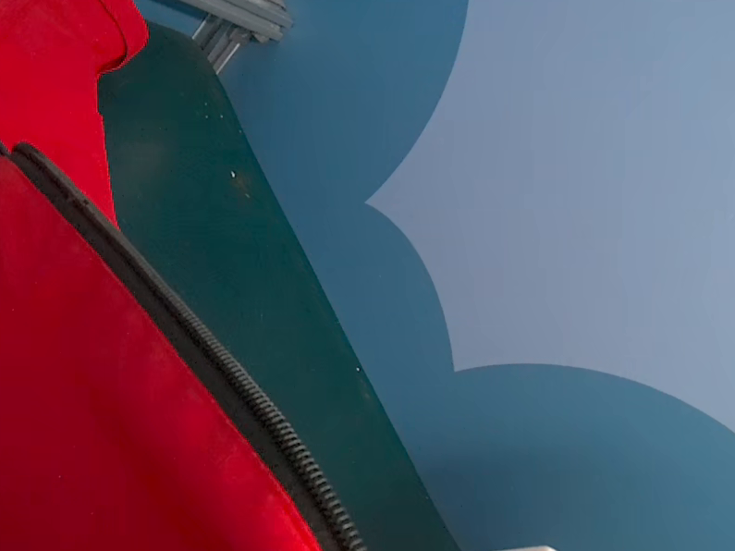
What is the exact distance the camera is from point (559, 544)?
662 mm

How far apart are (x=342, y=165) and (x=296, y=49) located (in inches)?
5.29

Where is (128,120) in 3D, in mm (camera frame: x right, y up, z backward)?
(-226, 128, -620)

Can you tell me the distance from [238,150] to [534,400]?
42.5cm

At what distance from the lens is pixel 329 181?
30.74 inches

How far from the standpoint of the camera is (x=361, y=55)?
0.754 m

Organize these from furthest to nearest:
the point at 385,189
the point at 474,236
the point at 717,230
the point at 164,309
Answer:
the point at 385,189 > the point at 474,236 > the point at 717,230 > the point at 164,309

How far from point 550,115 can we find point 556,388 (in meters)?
0.252

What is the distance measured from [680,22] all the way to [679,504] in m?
0.409

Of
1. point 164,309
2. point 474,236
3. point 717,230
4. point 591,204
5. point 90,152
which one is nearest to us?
point 164,309

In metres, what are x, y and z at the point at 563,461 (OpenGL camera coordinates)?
(0.213, -0.191, -0.658)

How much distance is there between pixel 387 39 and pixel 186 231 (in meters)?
0.302

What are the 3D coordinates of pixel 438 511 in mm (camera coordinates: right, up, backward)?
(84, -258, -692)

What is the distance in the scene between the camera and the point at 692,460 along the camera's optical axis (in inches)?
23.58

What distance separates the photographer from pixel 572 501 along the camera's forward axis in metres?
0.654

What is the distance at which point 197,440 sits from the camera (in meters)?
0.116

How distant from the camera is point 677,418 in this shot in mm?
606

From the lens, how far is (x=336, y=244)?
780mm

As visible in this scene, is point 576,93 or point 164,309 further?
point 576,93

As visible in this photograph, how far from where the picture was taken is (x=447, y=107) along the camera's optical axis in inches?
27.91

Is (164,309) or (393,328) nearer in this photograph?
(164,309)

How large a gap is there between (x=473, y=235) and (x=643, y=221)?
16.5 cm

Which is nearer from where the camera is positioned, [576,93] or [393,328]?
[576,93]
